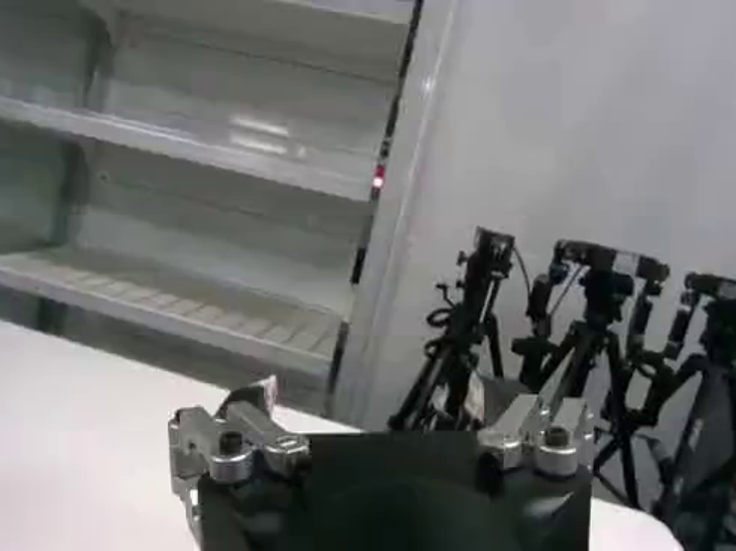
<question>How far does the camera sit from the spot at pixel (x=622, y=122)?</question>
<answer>Around 54.6 inches.</answer>
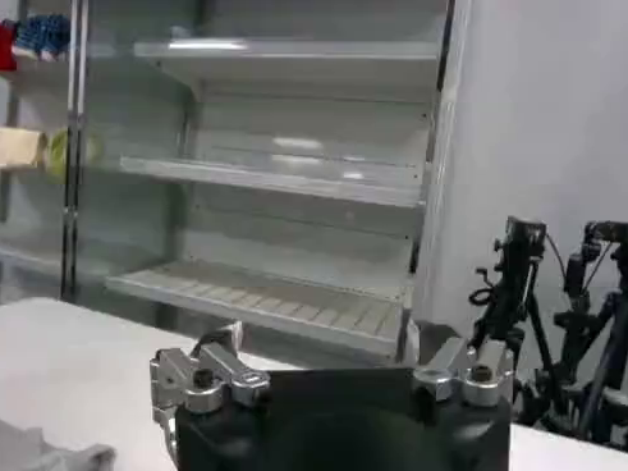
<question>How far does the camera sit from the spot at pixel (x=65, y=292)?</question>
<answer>Around 48.6 inches.</answer>
